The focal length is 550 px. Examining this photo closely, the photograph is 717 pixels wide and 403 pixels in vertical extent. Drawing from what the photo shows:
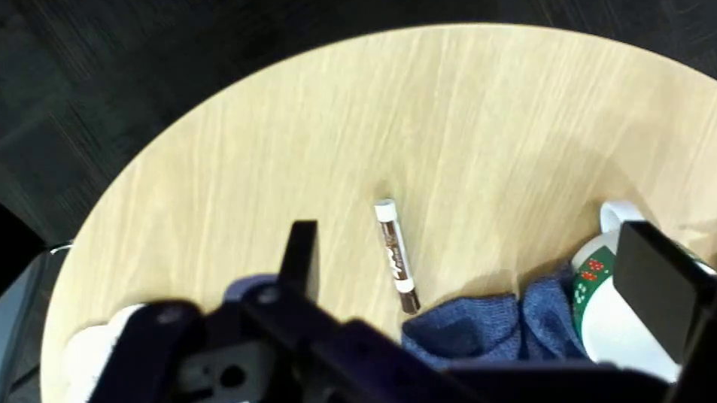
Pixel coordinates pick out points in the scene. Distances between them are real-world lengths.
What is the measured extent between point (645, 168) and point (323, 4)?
82.6cm

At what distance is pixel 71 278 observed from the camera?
56.7cm

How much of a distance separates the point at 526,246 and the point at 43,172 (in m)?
1.206

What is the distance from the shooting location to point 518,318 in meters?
0.525

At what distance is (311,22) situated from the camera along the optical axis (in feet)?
3.781

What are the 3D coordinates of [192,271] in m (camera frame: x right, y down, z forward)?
(-0.165, 0.069, 0.556)

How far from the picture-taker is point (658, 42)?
1137mm

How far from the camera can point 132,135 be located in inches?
49.70

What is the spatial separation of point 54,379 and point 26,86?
0.880 meters

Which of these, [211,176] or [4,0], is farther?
[4,0]

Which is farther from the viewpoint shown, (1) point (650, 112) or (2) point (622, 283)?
(1) point (650, 112)

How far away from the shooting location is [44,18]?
118.7cm

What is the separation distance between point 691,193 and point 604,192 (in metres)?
0.076

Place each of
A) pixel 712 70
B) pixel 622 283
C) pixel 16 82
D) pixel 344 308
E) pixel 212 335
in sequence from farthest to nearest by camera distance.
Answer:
pixel 16 82 → pixel 712 70 → pixel 344 308 → pixel 622 283 → pixel 212 335

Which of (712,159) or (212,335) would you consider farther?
(712,159)

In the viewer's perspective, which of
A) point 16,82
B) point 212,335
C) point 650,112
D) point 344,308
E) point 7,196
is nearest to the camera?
point 212,335

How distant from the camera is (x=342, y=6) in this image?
113.9 cm

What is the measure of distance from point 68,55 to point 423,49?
1.039 m

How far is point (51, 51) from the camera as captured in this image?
1210 mm

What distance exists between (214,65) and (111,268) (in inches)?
28.88

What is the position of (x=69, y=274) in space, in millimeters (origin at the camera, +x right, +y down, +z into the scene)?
(-293, 74, 565)

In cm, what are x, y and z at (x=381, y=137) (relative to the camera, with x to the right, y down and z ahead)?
(2.0, -5.7, 49.3)

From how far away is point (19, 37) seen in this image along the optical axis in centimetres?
120.4
